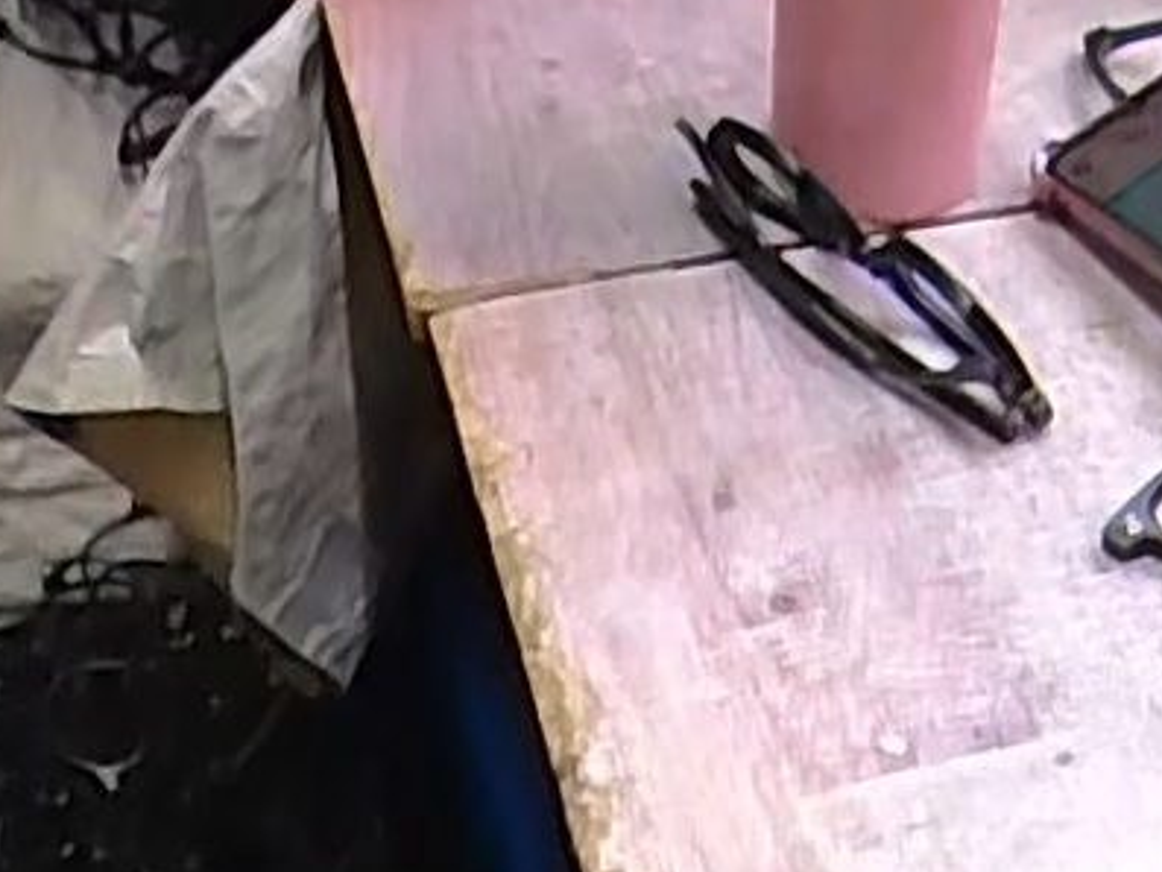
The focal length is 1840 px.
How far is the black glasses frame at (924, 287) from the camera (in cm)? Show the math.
Edges: (677, 128), (1052, 410)
True size ~ 13.0 cm
Size in pixels = sqrt((1052 - 677)**2 + (410 - 128)**2) = 469 px
Depth = focal length * true size / size in pixels = 1840 * 13.0 / 469 = 51.0 cm
